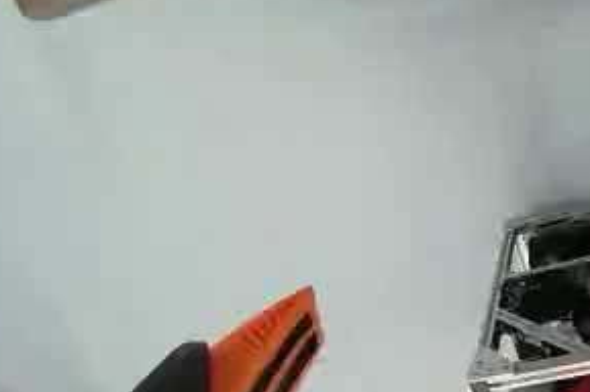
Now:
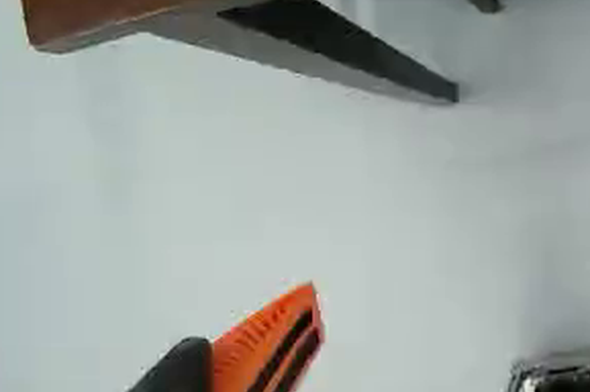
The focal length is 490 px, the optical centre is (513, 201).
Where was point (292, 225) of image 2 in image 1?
[280, 133]
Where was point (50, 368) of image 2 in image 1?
[71, 293]
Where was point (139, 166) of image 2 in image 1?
[105, 88]
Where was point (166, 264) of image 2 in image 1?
[160, 184]
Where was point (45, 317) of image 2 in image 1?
[52, 247]
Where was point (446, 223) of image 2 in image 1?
[434, 117]
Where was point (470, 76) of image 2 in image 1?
out of view
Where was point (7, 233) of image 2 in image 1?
out of view
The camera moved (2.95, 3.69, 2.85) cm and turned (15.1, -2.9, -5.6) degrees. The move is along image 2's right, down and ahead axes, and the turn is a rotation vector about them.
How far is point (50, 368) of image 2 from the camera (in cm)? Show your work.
Match in image 1: (71, 293)
Lens distortion: too large to triangulate
Estimated depth: about 117.2 cm
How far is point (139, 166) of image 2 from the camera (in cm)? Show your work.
Match in image 1: (105, 88)
Lens distortion: too large to triangulate
Estimated depth: about 106.5 cm
